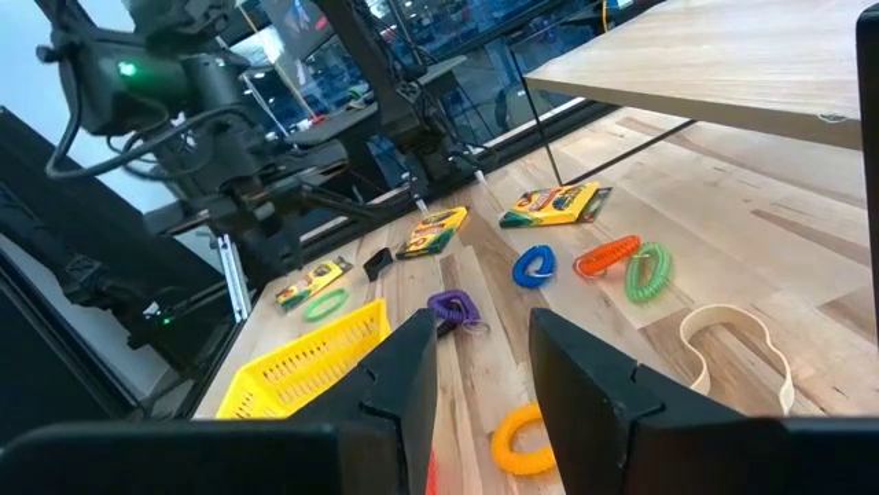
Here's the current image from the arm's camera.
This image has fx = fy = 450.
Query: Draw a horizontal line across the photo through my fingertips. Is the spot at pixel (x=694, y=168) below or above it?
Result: Above.
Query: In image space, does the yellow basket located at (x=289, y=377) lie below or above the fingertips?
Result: Below.
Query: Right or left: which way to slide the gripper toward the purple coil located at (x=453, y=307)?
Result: Left.
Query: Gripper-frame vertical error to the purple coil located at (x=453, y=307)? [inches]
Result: Down: 5.6 in.
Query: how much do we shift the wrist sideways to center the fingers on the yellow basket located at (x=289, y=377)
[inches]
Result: Left: 6.3 in.
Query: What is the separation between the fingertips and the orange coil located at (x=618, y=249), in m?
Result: 0.299 m.
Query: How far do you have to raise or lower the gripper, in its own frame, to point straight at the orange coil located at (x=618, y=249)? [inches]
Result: Down: 3.0 in.
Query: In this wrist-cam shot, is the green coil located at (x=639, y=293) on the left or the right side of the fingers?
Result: Right.
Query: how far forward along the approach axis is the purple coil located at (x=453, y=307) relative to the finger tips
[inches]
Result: 11.0 in.
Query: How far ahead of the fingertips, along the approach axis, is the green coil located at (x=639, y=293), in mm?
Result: 202 mm.
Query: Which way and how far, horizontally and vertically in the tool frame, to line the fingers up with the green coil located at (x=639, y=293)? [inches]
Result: Right: 5.0 in, down: 3.6 in.
